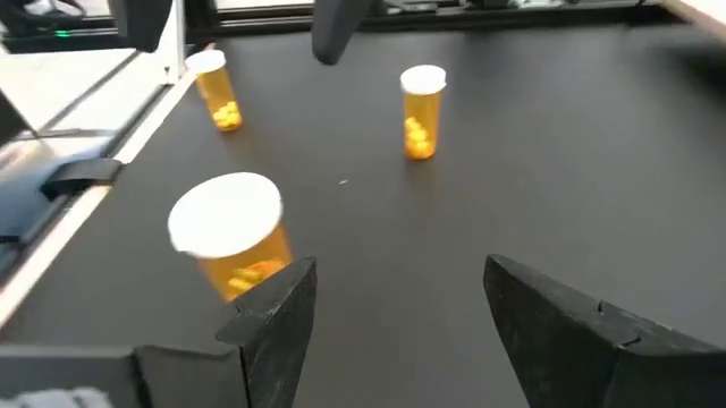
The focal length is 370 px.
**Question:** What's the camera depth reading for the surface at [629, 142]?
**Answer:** Estimated at 28 cm.

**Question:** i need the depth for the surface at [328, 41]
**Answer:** About 10 cm.

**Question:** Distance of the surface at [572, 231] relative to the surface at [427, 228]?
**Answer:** Looks like 9 cm.

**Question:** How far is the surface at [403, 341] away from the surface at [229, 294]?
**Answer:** Just about 9 cm.

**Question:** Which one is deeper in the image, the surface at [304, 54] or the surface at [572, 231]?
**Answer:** It's the surface at [304, 54].

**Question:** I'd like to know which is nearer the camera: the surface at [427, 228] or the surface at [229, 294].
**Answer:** The surface at [229, 294] is in front.

